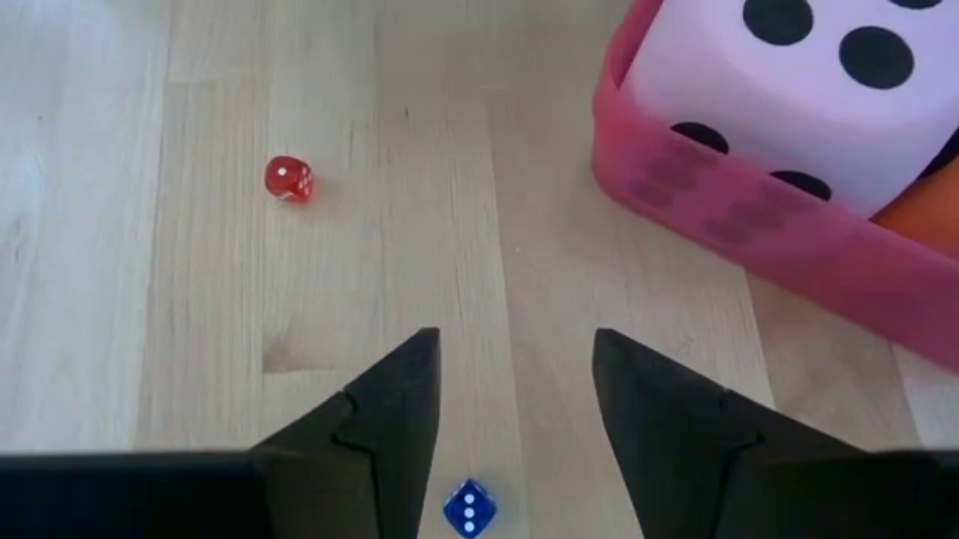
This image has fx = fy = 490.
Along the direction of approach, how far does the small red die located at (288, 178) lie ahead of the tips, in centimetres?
9.5 centimetres in the pointing direction.
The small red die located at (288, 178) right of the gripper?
No
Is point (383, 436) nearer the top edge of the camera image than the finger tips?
No.
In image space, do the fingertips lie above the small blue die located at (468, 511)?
Yes.
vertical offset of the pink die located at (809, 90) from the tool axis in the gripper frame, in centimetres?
The gripper should go 5.6 centimetres up.
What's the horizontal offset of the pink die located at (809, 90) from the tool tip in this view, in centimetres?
Looks like 7.4 centimetres to the right.
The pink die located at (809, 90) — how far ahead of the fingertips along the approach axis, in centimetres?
3.5 centimetres forward.
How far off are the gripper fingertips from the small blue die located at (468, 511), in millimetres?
Something like 82 millimetres.
